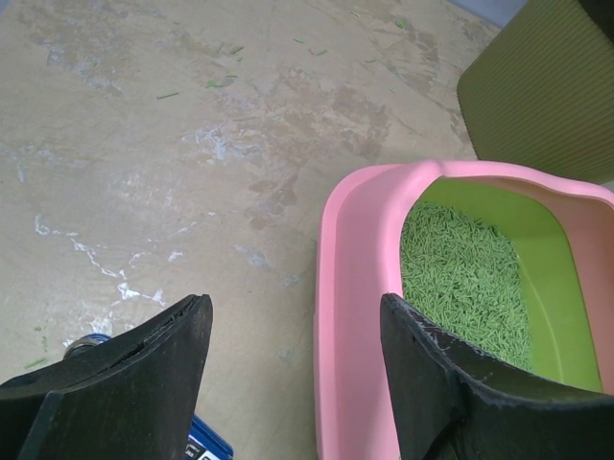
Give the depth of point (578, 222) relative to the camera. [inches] 14.8 in
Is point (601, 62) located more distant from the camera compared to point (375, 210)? yes
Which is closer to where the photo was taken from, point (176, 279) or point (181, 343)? point (181, 343)
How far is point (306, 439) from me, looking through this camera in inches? 14.1 in
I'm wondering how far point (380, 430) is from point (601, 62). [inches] 13.9 in
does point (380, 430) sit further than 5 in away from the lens yes
